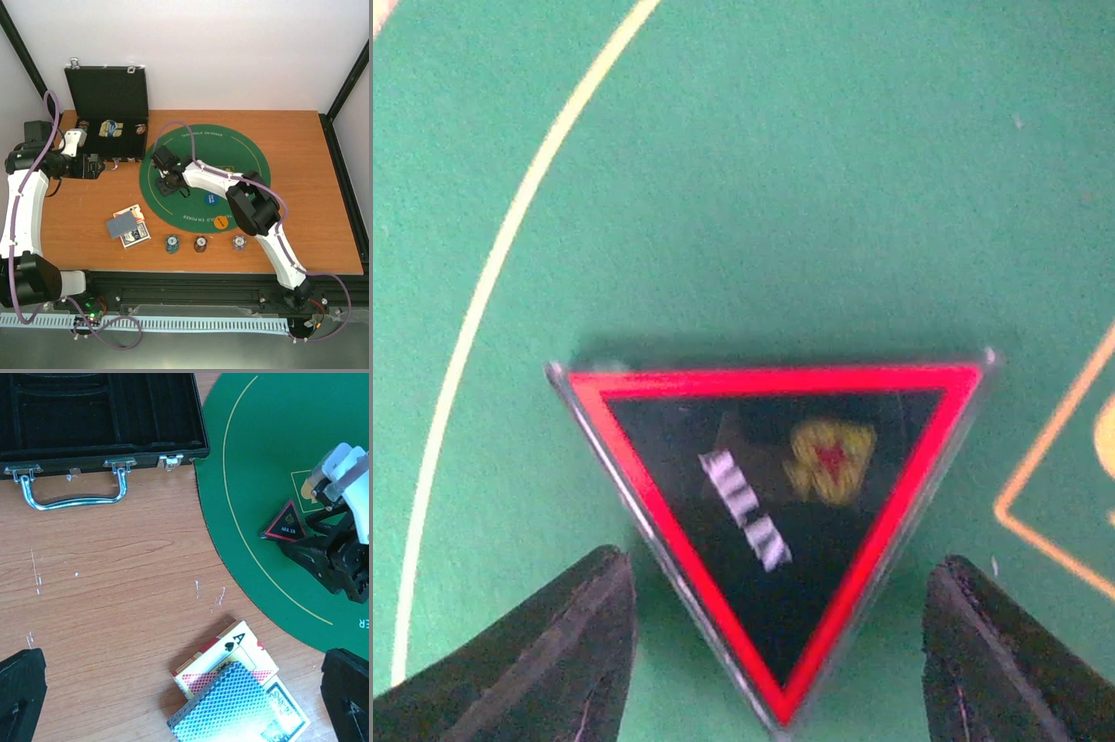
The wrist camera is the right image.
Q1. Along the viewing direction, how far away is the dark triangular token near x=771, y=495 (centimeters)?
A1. roughly 9.0 cm

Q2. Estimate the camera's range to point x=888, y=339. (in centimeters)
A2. roughly 9.8 cm

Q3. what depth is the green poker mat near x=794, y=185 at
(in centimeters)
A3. roughly 9.9 cm

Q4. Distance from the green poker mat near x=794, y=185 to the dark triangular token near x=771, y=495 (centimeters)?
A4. roughly 5.0 cm

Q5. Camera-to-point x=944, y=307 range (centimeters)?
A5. roughly 9.8 cm

